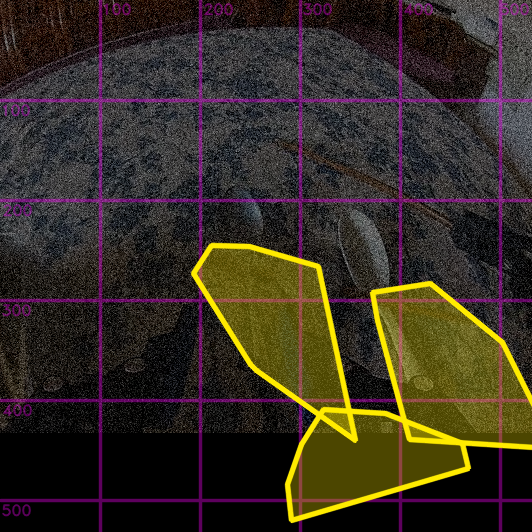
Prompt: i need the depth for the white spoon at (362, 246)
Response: Looks like 17.7 centimetres.

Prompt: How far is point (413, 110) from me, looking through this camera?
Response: Maybe 34.3 centimetres.

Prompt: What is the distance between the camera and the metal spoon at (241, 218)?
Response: I'd say 17.2 centimetres.

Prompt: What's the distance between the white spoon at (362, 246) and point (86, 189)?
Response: 22.1 centimetres or so.

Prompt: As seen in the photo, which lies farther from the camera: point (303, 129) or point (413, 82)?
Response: I think point (413, 82).

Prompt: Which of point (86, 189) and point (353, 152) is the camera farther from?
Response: Point (353, 152) is the more distant one.

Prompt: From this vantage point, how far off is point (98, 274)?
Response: Roughly 15.9 centimetres from the viewpoint.

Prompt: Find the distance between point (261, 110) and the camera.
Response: Around 28.5 centimetres.

